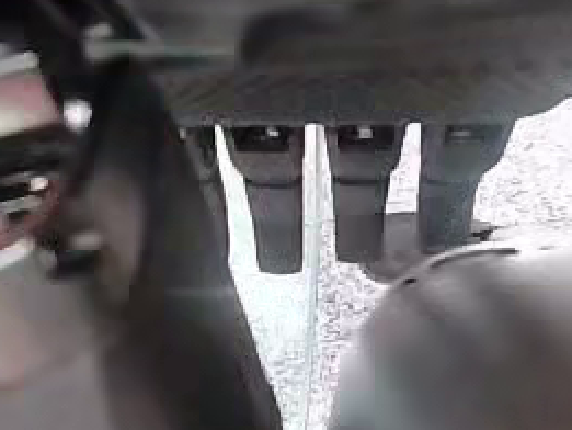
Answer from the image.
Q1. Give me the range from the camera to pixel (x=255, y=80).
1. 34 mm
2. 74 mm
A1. 2

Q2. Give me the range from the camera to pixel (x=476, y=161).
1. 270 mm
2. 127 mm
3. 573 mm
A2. 2

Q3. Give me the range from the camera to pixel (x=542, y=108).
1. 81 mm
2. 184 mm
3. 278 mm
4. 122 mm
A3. 1

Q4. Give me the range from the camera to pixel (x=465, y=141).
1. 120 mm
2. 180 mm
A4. 1

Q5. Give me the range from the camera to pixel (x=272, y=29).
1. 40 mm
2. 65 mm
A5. 2

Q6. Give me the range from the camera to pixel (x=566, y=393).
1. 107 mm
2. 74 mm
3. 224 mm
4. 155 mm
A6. 2

